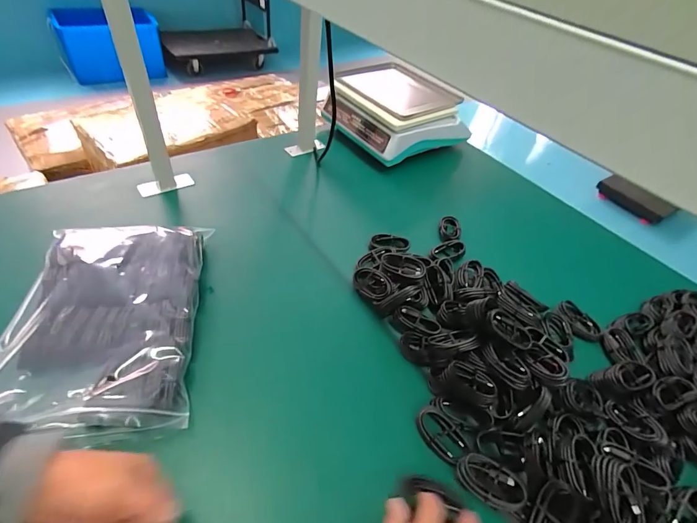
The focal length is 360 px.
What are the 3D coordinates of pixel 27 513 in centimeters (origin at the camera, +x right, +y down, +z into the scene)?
(-23.2, 18.3, 26.3)

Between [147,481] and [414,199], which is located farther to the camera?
[414,199]

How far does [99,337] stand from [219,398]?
7.76 inches

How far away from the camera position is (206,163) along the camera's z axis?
829 mm

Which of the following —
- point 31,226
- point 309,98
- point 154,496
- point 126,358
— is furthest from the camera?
point 309,98

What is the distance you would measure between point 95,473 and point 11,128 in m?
2.26

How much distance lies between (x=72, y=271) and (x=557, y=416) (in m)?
0.70

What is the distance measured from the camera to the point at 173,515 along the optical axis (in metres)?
0.29

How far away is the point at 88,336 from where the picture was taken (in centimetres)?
45.0

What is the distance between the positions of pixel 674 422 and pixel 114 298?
780 millimetres

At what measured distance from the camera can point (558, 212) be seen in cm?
86.2

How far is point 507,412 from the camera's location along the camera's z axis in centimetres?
47.9

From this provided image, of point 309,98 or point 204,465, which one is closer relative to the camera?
point 204,465

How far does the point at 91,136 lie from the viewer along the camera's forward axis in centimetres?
133.2

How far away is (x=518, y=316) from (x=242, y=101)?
5.872ft

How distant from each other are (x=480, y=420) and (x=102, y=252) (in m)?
0.62

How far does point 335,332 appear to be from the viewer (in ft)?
1.95

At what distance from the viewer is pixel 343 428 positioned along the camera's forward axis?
51.9cm

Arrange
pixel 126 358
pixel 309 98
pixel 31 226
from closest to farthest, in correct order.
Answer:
pixel 126 358, pixel 31 226, pixel 309 98

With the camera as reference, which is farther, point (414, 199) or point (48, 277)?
point (414, 199)

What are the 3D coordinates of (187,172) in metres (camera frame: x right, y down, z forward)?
(-0.349, -0.193, 0.787)

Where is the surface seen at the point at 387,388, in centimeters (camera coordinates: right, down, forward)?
(5.8, 18.6, 53.2)

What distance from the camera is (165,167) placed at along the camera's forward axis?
75.6cm
